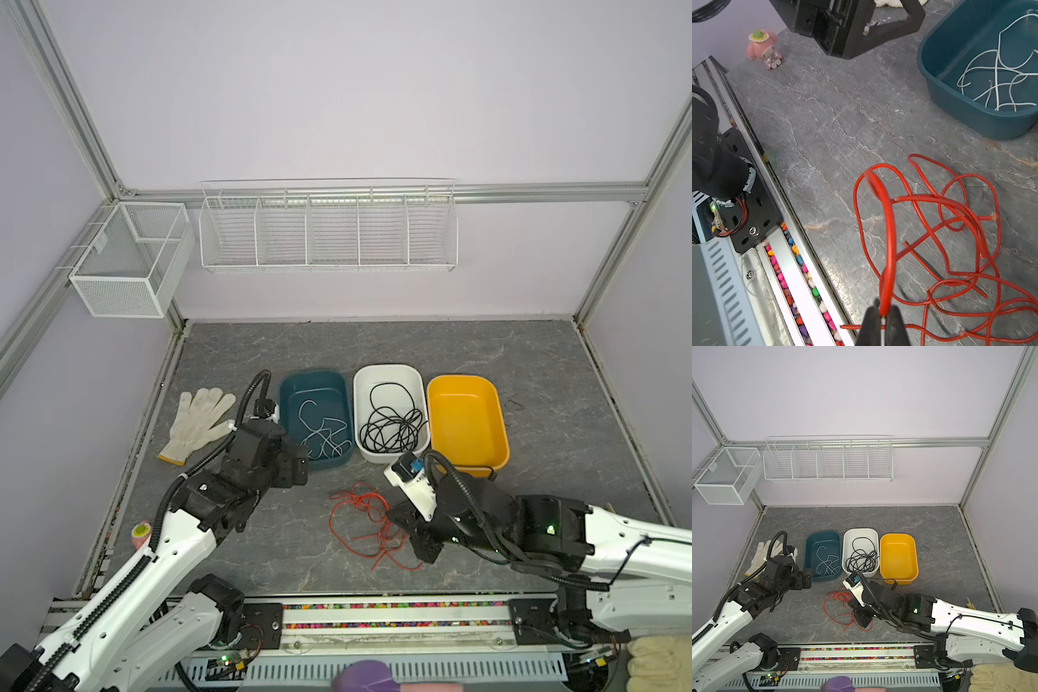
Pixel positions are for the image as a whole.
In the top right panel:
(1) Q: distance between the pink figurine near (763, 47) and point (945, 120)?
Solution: 33.3 centimetres
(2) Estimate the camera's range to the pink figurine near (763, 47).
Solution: 45.6 centimetres
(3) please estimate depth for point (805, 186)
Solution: 36.8 centimetres
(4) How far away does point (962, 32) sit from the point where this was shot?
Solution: 35.3 centimetres
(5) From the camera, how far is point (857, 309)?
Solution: 28.2 centimetres
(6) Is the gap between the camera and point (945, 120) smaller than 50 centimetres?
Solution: yep
